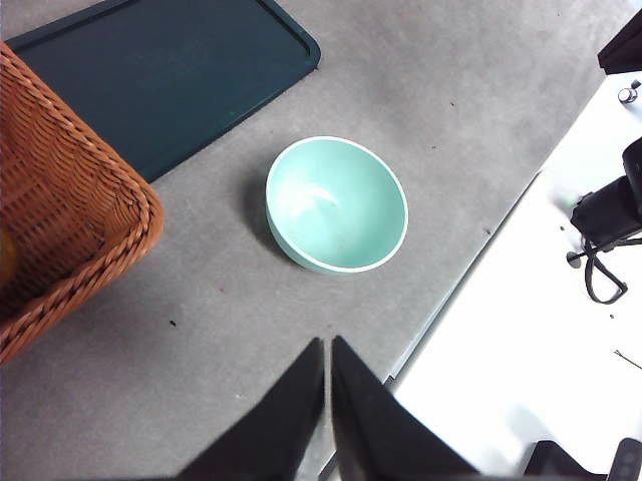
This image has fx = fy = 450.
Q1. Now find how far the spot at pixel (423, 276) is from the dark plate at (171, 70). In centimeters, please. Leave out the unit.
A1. 30.0

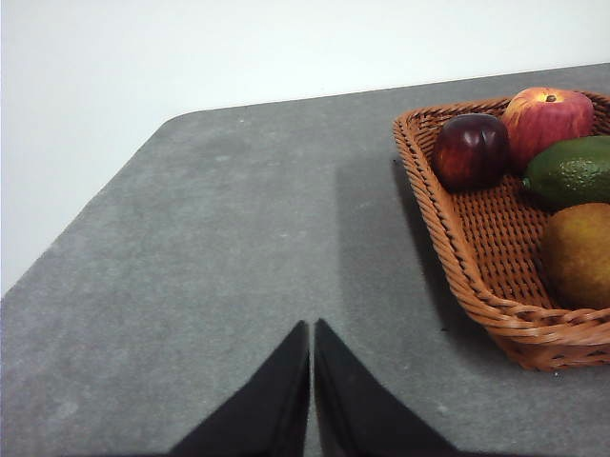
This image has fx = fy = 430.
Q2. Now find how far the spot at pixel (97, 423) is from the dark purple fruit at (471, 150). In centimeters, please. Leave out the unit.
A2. 31.7

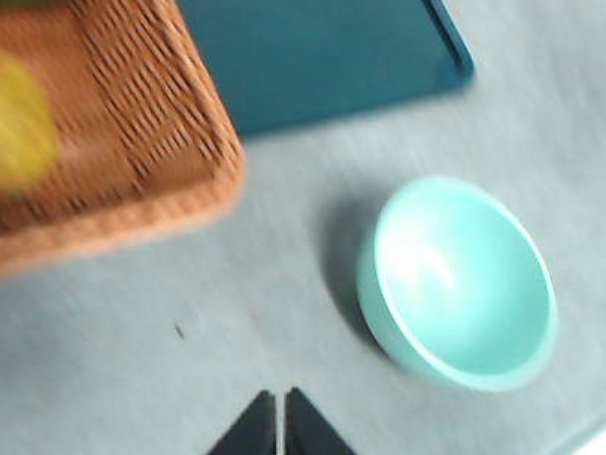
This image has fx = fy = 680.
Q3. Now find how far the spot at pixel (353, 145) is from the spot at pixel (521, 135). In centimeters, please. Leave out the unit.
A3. 16.2

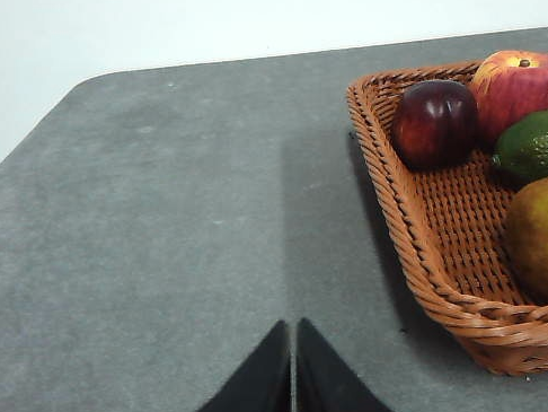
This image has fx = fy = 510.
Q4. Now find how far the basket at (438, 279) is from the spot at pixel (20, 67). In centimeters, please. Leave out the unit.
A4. 68.3

